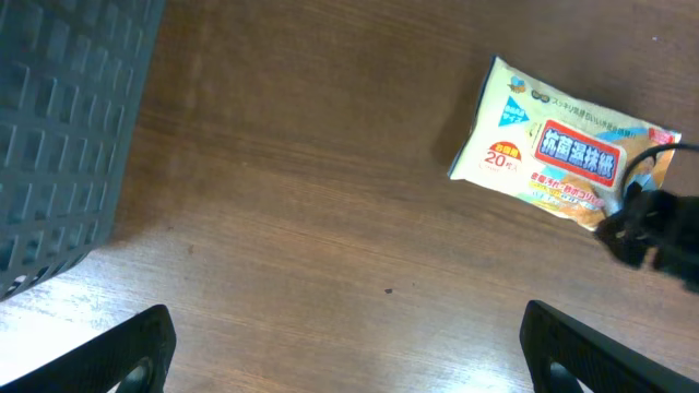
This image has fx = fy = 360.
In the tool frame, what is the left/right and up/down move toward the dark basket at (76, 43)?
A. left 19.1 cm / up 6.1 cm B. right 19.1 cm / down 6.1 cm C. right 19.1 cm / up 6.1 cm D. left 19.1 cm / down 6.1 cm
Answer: A. left 19.1 cm / up 6.1 cm
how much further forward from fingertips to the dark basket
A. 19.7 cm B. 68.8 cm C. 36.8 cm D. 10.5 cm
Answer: A. 19.7 cm
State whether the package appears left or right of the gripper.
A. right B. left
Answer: A. right
